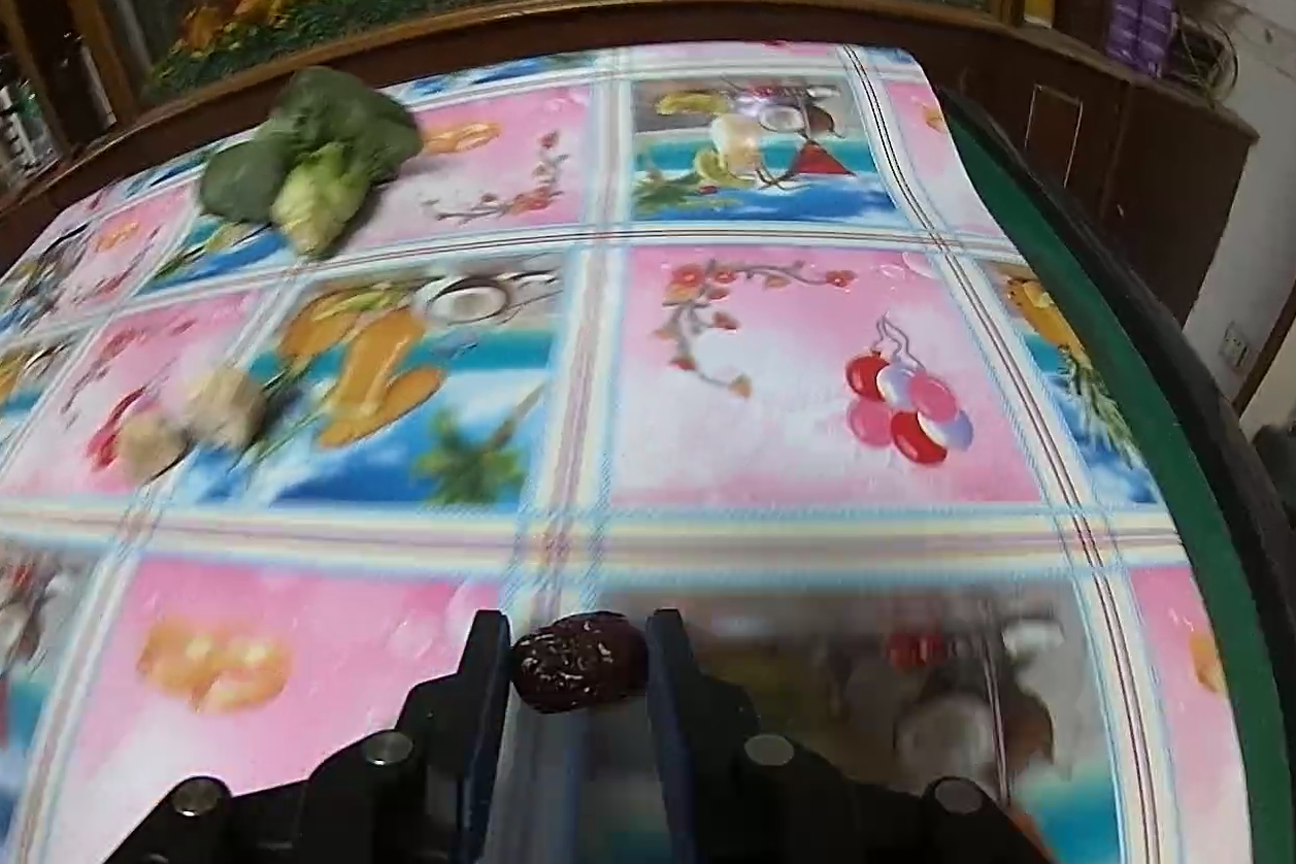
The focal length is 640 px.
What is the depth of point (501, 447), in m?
0.169
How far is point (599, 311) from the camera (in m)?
0.203
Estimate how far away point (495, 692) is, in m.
0.095
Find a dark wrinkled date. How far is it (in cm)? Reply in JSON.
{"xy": [582, 659], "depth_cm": 11.2}
